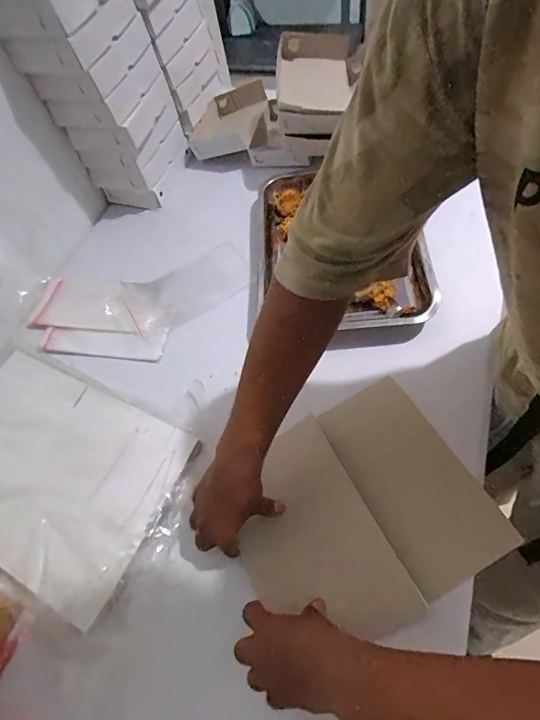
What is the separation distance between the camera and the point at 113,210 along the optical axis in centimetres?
76.8

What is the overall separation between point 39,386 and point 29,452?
0.099 meters

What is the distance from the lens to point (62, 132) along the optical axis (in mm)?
638

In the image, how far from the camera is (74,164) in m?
0.697

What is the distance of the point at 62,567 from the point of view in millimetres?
444

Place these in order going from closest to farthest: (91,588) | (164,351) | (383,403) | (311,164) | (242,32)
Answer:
(91,588) → (383,403) → (164,351) → (311,164) → (242,32)

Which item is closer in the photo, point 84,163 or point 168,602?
point 168,602

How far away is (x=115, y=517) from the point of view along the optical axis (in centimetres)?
47.6

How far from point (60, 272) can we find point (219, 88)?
52.1cm

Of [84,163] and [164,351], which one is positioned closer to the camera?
[164,351]

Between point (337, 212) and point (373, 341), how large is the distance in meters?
0.297

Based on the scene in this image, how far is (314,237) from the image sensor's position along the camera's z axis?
0.975ft

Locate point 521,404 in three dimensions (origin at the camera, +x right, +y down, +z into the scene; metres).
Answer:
(0.288, 0.050, 0.439)

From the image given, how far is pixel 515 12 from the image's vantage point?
6.87 inches

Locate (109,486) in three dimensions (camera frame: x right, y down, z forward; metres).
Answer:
(-0.204, 0.161, 0.500)

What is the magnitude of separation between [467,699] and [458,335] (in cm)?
40.4

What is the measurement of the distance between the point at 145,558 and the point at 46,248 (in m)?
0.556

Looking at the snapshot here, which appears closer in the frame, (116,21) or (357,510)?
(357,510)

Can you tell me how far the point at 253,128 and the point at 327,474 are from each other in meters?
0.677

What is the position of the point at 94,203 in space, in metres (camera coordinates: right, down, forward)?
(-0.348, -0.311, 0.775)

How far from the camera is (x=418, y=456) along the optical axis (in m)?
0.500

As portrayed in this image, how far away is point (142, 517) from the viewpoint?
0.476 meters

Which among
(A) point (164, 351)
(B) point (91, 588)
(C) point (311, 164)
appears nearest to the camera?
(B) point (91, 588)
